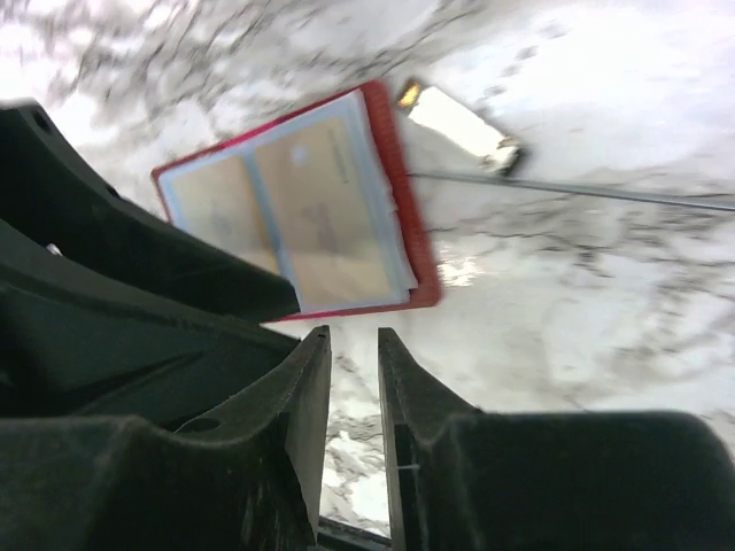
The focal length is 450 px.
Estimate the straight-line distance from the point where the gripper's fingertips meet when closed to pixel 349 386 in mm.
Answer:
117

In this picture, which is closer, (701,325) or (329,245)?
(701,325)

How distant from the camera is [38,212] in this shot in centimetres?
15.5

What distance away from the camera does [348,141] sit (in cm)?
20.9

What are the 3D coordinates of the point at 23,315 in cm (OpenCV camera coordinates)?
(-8.8, 0.9, 11.2)

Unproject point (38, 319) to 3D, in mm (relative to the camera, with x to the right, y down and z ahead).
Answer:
(-85, 10, 114)

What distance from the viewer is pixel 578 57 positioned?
0.16 m

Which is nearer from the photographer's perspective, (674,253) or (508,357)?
(674,253)

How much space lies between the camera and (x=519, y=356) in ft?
0.68

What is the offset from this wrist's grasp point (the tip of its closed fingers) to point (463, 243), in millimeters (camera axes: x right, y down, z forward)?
(47, -35, 52)

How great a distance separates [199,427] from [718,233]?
0.18 m

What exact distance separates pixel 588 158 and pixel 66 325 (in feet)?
0.59

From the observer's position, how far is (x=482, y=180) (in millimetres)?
188

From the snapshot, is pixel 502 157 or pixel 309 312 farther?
pixel 309 312

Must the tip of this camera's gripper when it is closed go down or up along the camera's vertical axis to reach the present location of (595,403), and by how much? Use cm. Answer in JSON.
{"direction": "down", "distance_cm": 3.6}

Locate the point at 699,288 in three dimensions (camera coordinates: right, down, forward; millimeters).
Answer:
(122, 4, 165)

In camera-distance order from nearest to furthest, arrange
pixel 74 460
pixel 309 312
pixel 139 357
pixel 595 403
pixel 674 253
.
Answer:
pixel 74 460, pixel 139 357, pixel 674 253, pixel 595 403, pixel 309 312

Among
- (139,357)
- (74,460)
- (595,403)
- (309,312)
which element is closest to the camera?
(74,460)

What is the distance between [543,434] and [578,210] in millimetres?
163

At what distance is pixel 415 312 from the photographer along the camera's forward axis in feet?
0.73

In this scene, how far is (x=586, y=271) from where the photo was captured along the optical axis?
18.1 centimetres

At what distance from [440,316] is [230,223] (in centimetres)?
13.0

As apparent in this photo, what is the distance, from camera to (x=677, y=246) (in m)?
0.16

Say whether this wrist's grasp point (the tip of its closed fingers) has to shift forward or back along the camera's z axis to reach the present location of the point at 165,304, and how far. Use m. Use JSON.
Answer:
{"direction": "back", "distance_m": 0.021}

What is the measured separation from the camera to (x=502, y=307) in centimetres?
20.2

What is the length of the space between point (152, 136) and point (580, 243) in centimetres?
24.1
